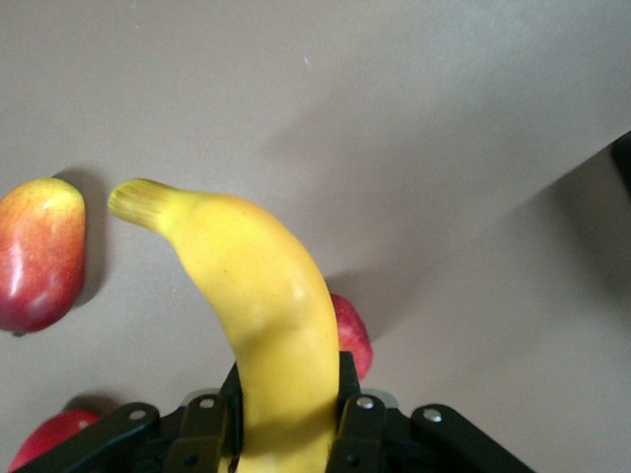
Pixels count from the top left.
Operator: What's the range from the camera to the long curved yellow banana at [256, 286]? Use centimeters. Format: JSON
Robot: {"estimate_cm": 12.3}
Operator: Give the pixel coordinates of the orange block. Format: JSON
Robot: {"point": null}
